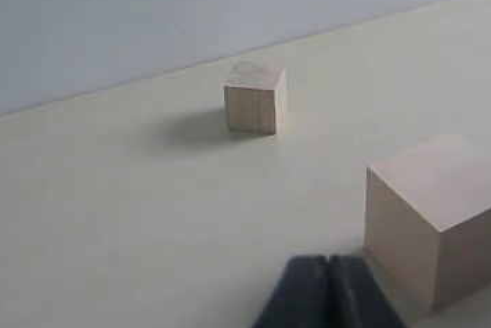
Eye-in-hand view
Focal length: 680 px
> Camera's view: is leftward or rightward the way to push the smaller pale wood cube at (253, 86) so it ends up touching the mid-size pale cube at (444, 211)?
Rightward
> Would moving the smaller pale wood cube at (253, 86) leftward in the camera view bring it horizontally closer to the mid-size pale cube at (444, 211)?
No
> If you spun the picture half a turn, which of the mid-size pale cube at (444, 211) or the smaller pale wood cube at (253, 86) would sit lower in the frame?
The smaller pale wood cube
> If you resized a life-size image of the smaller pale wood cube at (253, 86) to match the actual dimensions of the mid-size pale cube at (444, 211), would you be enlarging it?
Yes
